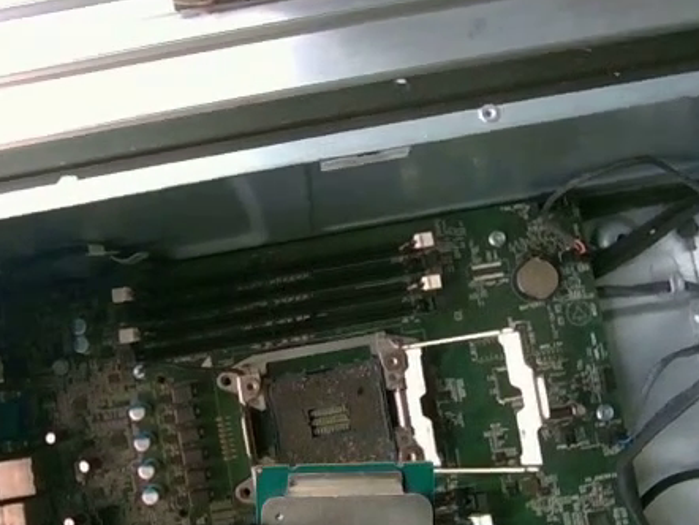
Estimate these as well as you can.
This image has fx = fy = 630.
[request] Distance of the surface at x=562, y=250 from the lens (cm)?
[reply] Relative to the camera, the surface at x=562, y=250 sits at a depth of 32.4 centimetres.
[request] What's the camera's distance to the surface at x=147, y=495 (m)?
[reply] The estimated depth of the surface at x=147, y=495 from the camera is 0.288 metres.
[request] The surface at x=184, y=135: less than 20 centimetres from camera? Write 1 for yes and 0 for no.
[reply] 1
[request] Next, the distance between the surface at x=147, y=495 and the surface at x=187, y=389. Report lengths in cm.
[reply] Between the surface at x=147, y=495 and the surface at x=187, y=389, the distance is 5.4 centimetres.
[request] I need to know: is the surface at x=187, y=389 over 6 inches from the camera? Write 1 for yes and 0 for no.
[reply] 1
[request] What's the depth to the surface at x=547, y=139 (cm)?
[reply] Along the camera's viewing axis, the surface at x=547, y=139 is 23.5 centimetres out.
